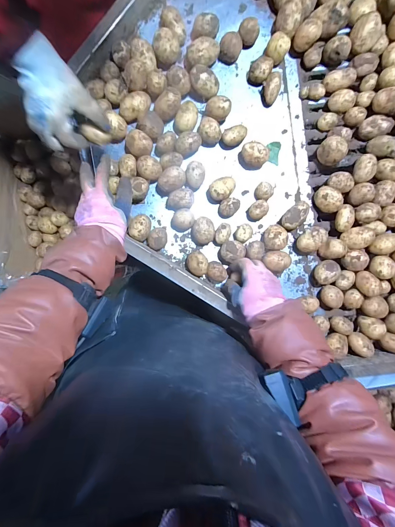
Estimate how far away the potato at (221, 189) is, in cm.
51.8
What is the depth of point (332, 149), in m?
0.476
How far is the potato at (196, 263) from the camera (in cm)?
51.4
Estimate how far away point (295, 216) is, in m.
0.498
